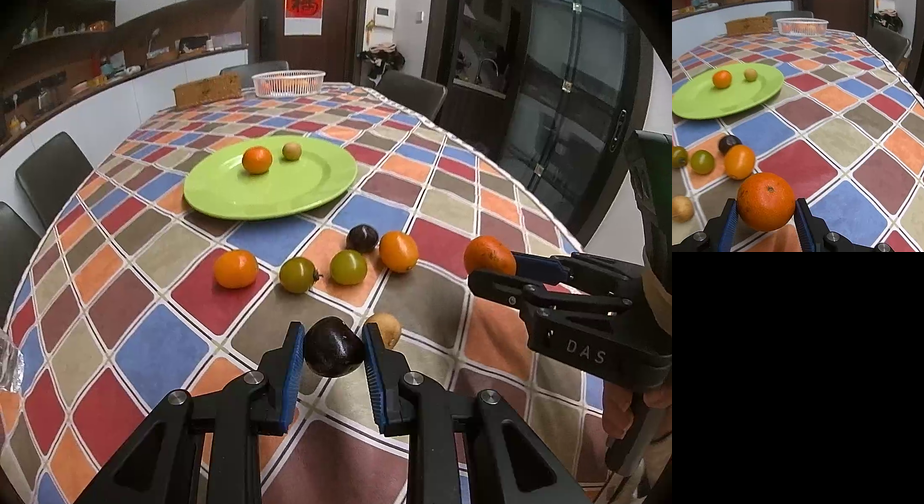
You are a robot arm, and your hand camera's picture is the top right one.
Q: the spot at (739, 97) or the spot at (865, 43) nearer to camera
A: the spot at (739, 97)
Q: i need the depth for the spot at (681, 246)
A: 5.1cm
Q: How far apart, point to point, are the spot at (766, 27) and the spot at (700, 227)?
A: 96.5cm
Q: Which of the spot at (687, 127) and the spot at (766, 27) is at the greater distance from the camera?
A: the spot at (766, 27)
